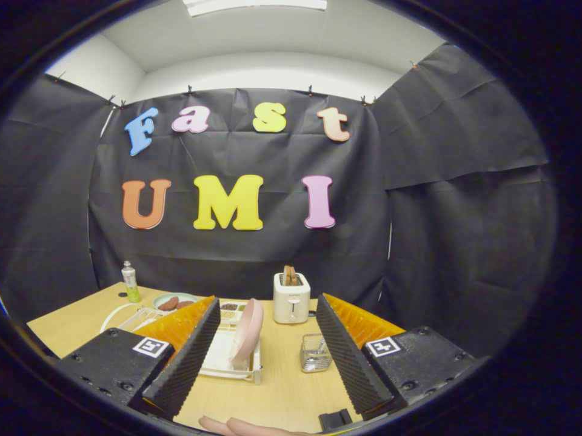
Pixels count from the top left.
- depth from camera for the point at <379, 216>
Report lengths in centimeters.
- 95.1 cm
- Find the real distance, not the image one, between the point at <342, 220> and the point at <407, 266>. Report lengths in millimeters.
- 423 mm
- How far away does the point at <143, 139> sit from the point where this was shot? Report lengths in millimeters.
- 736 mm
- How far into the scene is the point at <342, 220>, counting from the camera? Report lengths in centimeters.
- 94.2 cm
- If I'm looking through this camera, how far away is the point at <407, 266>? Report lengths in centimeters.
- 79.0 cm
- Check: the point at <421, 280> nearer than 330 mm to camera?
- no
